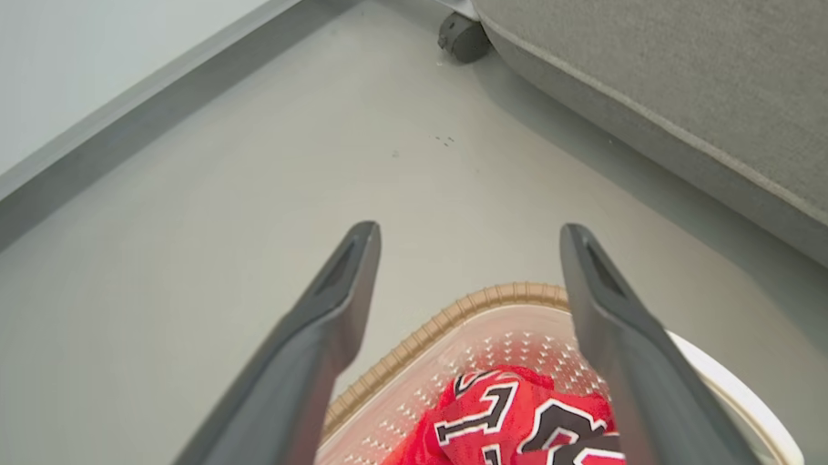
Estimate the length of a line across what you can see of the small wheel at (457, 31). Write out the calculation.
Physical span ≈ 6.1 cm
Opposite edges: (449, 14), (473, 62)
Span in pixels = √((473 − 449)² + (62 − 14)²) = 54 px
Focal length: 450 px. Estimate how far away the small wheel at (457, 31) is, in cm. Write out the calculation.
Depth = focal length × physical span ÷ span in pixels = 450 × 6.1 ÷ 54 = 50.8 cm
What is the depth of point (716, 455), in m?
0.06
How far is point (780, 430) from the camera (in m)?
0.19
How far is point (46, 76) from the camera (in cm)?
37.5
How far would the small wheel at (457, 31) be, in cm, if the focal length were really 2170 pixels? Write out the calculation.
Depth = focal length × physical span ÷ span in pixels = 2170 × 6.1 ÷ 54 = 245.1 cm
